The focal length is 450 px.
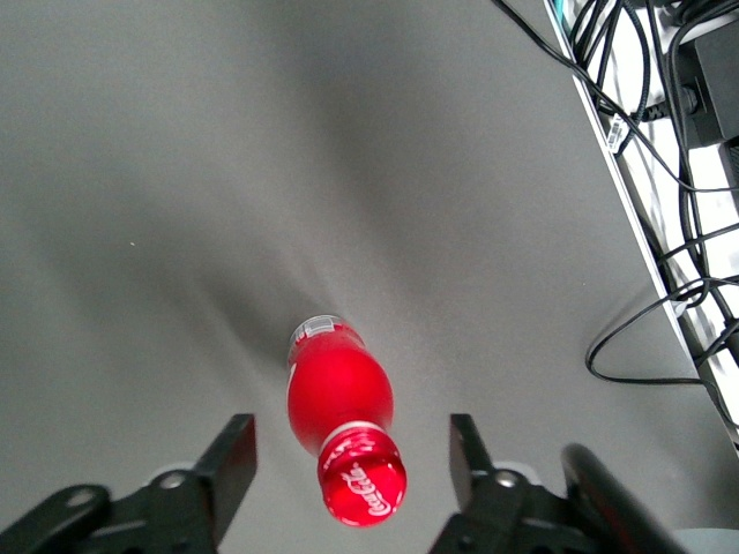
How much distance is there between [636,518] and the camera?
8.8cm

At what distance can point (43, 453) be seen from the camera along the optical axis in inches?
11.02

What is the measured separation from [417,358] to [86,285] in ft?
0.74

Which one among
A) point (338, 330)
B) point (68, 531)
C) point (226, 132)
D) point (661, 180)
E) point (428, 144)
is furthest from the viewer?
point (661, 180)

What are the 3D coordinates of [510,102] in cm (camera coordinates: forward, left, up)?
(32.6, -10.0, 12.9)

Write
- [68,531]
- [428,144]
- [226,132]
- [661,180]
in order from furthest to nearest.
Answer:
[661,180] → [428,144] → [226,132] → [68,531]

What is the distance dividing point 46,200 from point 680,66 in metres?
0.47

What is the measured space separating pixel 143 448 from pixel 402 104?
292mm

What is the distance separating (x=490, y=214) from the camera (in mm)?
329

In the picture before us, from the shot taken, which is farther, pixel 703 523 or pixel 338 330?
pixel 703 523

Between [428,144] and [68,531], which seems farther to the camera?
[428,144]

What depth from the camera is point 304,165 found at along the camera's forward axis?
0.30 m

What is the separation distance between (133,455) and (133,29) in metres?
0.27

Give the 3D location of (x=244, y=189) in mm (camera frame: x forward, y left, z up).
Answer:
(294, 86, 58)

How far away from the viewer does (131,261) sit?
0.28 metres

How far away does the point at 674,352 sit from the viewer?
0.36m

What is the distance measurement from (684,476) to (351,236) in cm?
35.0

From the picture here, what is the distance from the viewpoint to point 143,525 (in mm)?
85

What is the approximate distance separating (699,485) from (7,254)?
1.805 ft

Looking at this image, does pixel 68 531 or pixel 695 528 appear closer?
pixel 68 531

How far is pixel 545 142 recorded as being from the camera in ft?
1.09

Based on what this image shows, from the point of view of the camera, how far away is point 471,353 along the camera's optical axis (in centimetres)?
33.3

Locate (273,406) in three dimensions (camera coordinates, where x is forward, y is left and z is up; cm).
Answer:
(30.7, 7.0, -9.0)
